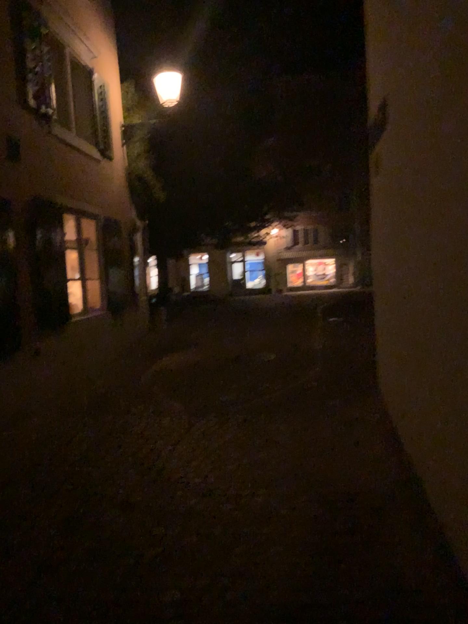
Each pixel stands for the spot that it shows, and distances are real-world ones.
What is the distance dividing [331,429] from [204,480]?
4.26ft

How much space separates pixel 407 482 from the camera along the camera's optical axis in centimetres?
325

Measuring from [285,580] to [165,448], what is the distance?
1.98 m

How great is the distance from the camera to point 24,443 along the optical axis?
4.44 meters

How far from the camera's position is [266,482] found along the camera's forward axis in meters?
3.46

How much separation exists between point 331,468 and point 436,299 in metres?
1.62

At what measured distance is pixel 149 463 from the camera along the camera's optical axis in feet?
13.0

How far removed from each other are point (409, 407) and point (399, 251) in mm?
1049

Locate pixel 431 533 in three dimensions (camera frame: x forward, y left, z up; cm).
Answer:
(270, -103, -118)

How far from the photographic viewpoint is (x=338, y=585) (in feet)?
7.78

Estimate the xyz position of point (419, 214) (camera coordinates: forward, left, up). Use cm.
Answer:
(288, -103, 50)

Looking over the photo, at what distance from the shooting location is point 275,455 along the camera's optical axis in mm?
3904

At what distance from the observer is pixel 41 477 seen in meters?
3.77

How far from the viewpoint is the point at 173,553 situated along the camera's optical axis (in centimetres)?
274

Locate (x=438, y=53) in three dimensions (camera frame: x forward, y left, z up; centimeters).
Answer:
(231, -91, 111)

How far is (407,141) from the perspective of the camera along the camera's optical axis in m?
3.14

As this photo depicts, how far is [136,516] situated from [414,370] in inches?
75.8
